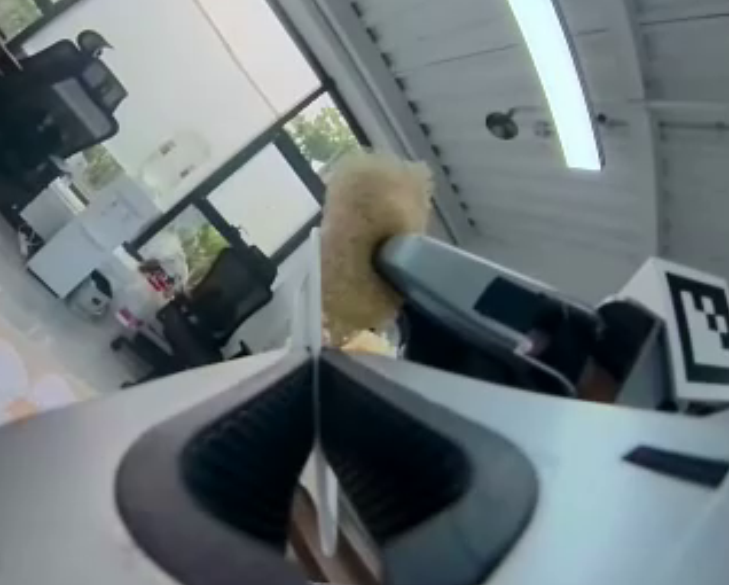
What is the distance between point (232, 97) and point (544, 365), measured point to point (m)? roughly 2.721 meters
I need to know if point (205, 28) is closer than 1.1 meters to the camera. no
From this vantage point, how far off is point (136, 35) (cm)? roughly 162.0 centimeters
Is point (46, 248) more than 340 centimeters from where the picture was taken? no
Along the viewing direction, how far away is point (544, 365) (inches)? roughly 5.9 inches
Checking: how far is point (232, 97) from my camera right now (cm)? roughly 217.8 centimeters
